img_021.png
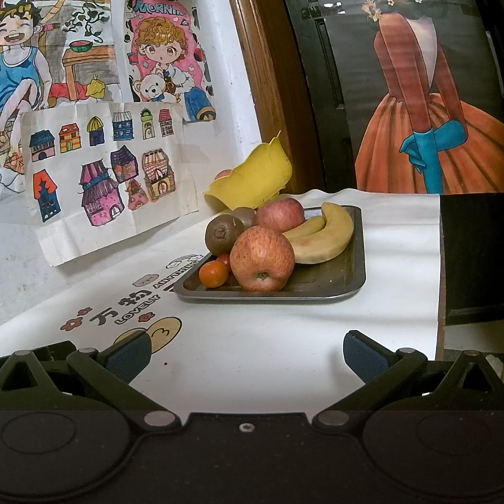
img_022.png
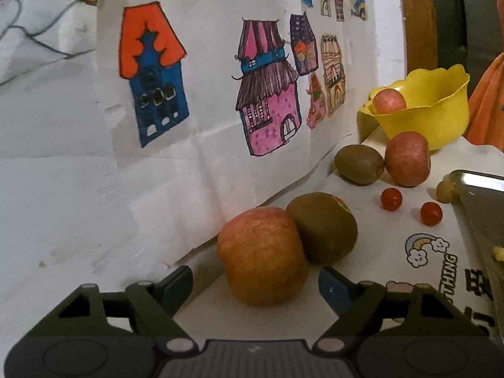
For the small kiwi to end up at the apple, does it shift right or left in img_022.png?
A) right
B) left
B
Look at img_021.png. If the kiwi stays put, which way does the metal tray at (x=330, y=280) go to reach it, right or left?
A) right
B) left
B
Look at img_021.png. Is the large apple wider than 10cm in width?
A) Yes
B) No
B
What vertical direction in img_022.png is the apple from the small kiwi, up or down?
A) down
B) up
A
